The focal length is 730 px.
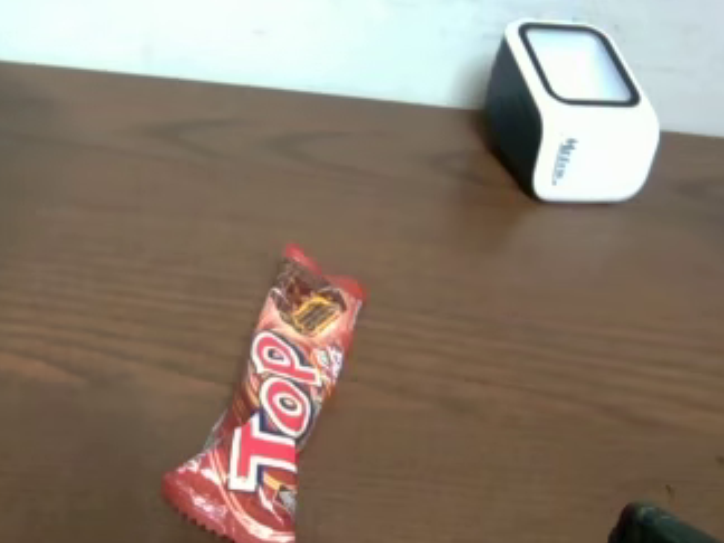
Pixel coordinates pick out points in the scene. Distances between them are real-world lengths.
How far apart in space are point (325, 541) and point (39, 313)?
176 mm

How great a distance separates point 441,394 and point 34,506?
0.612 feet

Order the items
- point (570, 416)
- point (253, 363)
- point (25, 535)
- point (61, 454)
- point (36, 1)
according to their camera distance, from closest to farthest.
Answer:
point (25, 535) → point (61, 454) → point (253, 363) → point (570, 416) → point (36, 1)

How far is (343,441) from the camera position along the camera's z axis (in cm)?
31.3

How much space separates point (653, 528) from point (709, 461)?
0.293 meters

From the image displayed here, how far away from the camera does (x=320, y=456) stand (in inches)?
11.95

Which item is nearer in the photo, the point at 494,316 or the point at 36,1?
the point at 494,316

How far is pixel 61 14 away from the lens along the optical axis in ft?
1.802

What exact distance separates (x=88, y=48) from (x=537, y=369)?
0.430 meters

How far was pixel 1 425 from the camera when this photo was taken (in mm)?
279

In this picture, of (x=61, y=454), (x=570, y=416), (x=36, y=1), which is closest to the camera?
(x=61, y=454)

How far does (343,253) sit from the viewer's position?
42.9cm

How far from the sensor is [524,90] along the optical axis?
0.511 m

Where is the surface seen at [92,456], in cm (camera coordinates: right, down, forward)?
(-10.8, 7.4, 27.7)

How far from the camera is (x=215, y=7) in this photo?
561 mm

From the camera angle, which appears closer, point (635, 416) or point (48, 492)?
point (48, 492)

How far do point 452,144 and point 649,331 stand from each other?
0.220m

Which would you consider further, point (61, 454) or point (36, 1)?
point (36, 1)

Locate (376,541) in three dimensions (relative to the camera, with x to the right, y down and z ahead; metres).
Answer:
(0.005, 0.103, 0.277)

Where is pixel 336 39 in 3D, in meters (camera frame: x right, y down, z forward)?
(-0.023, -0.186, 0.588)

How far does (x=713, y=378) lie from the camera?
15.83 inches

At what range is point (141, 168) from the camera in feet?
1.514

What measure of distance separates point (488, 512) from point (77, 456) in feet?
0.546
